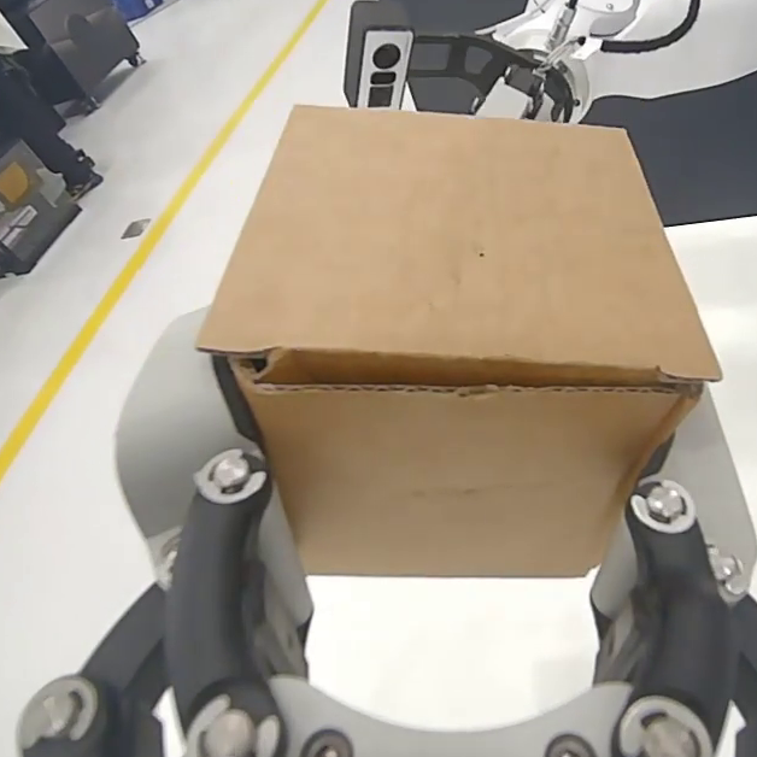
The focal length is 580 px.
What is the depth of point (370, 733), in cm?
6.1
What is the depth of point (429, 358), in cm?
8.8
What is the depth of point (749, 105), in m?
1.093
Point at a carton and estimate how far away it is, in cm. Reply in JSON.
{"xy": [456, 246], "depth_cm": 10.6}
